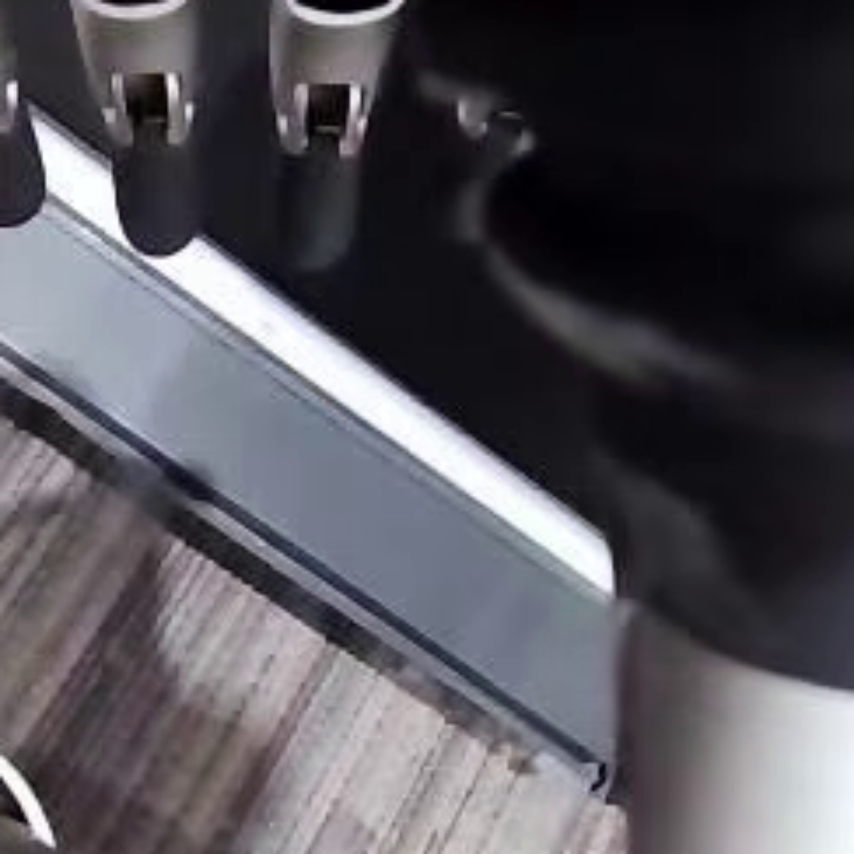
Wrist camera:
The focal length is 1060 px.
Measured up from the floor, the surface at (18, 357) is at 13.6 centimeters.
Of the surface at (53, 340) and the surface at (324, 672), the surface at (324, 672) is lower.
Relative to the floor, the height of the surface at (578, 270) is 51.9 centimeters.
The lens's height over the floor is 57.8 centimeters.
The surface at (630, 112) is 52.8 centimeters above the floor.
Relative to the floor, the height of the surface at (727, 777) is 50.0 centimeters.
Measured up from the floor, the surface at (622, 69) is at 52.9 centimeters.
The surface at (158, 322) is 14.4 centimeters above the floor.
